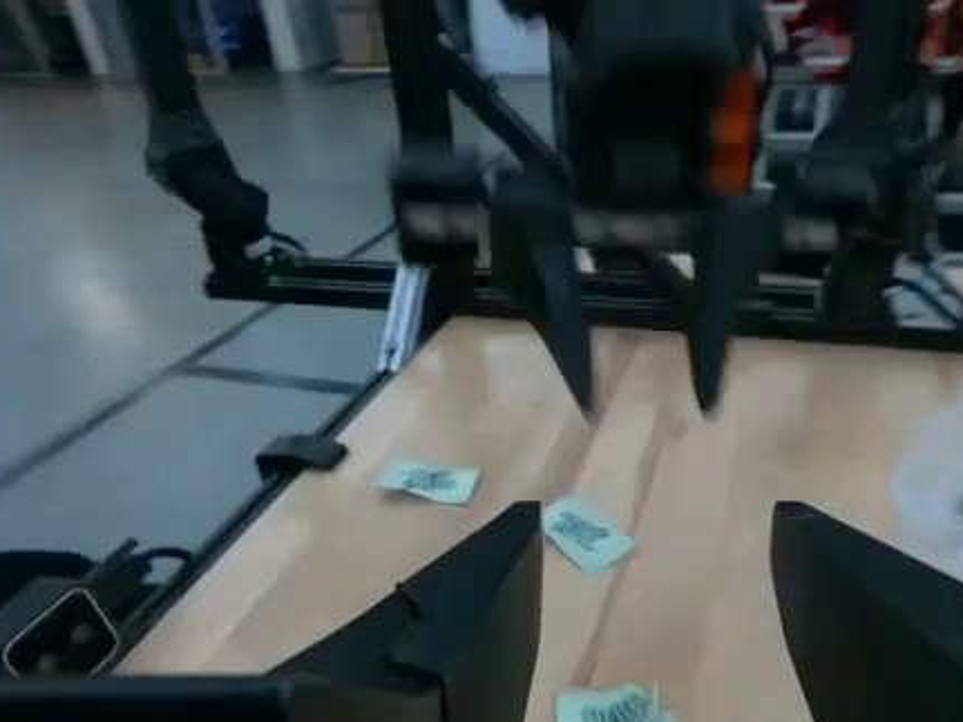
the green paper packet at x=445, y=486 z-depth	45.9 cm
